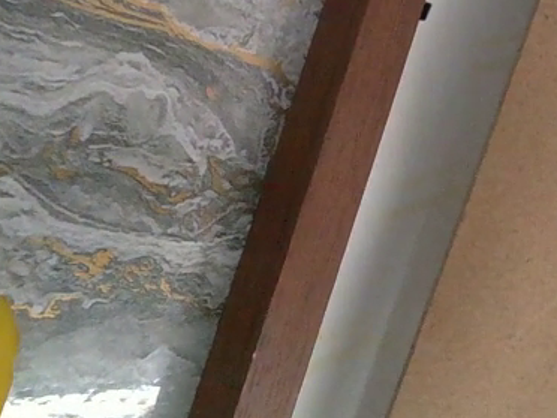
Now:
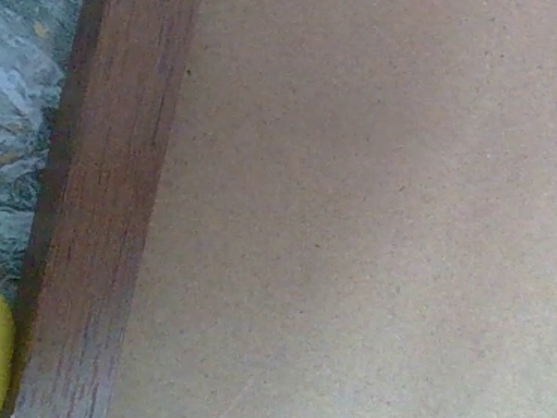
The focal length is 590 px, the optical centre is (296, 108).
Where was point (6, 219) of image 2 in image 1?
[175, 247]
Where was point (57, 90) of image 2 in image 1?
[219, 142]
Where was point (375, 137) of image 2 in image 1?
[447, 178]
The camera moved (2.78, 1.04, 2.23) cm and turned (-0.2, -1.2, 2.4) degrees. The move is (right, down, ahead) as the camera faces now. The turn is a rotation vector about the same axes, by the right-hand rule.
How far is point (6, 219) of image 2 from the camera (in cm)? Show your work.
Same point in image 1: (175, 247)
Lens distortion: small
Corrected for the turn = (175, 247) rotated by (0.2, 1.2, -2.4) degrees = (194, 249)
Disparity in x = 194 - 6 = 188 px
Pixels from centre = 194 - 296 = -102 px
Depth = (focal length × move right - pixels from centre × move ahead) / disparity = (590 × 2.78 - (-102) × 2.23) / 188 = (1640.2 - (-227.46)) / 188 = 1867.66 / 188 = 9.9 cm
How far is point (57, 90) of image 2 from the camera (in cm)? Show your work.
Same point in image 1: (219, 142)
Lens distortion: small
Corrected for the turn = (219, 142) rotated by (0.2, 1.2, -2.4) degrees = (233, 143)
Disparity in x = 233 - 57 = 176 px
Pixels from centre = 233 - 296 = -63 px
Depth = (focal length × move right - pixels from centre × move ahead) / disparity = (590 × 2.78 - (-63) × 2.23) / 176 = (1640.2 - (-140.49)) / 176 = 1780.69 / 176 = 10.1 cm
